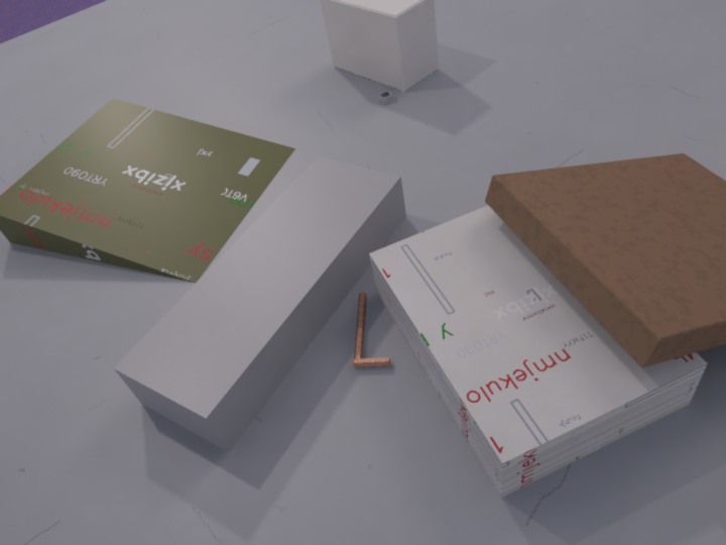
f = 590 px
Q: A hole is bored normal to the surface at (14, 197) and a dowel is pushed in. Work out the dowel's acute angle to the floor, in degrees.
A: 79
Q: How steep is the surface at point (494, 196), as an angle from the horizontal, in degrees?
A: 73
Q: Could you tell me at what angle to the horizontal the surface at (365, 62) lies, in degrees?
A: 90
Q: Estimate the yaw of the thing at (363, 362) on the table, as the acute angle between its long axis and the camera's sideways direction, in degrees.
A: 87
